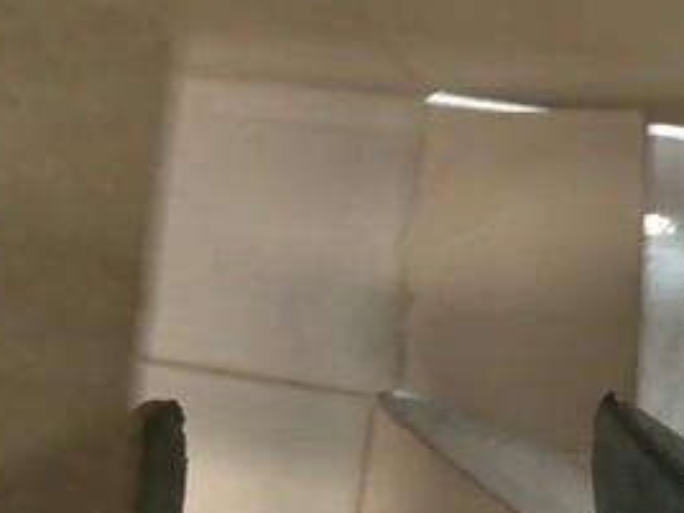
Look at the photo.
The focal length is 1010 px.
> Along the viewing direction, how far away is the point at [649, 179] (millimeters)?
189 mm
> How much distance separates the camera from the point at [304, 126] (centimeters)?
20.7 cm
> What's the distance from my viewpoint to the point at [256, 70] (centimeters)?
20.0 cm
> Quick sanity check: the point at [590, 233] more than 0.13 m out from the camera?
Yes
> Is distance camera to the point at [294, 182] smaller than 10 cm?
No
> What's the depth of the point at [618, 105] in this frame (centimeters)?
18.6 cm
